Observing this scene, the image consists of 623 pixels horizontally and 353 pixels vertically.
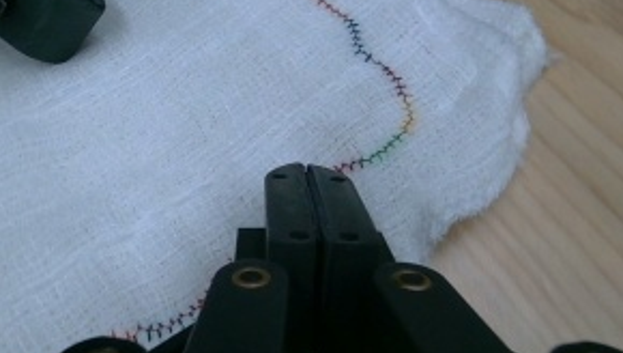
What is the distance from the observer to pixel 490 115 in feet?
0.422

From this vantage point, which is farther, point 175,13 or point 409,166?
point 175,13

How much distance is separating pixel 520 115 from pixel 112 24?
0.120m

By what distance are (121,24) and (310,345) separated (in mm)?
111

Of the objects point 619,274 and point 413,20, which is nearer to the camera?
point 619,274

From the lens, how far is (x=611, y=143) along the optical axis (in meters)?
0.134

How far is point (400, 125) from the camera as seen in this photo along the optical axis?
0.123 m

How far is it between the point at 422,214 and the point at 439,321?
45 mm

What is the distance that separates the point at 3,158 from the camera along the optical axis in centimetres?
10.8

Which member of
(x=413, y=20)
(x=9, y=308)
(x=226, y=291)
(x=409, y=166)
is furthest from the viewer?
(x=413, y=20)

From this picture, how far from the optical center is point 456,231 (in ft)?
0.392

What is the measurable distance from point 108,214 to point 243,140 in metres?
0.035

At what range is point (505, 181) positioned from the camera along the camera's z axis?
0.126 metres

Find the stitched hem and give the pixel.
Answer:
(353, 164)

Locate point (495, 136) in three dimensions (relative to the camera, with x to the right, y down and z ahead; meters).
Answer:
(0.047, -0.010, 0.127)

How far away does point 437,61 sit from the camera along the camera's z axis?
13.3cm

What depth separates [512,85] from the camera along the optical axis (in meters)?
0.134

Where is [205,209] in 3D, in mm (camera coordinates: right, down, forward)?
(-23, 7, 100)
